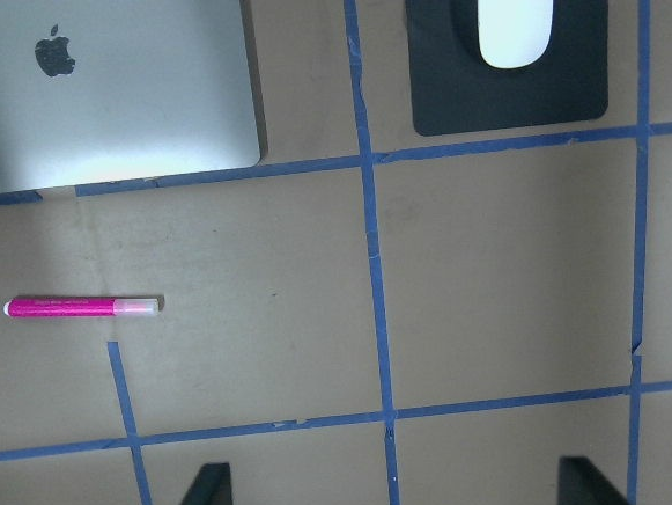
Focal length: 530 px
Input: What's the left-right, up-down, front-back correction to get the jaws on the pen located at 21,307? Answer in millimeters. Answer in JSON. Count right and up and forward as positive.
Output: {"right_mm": -305, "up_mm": 3, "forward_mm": 314}
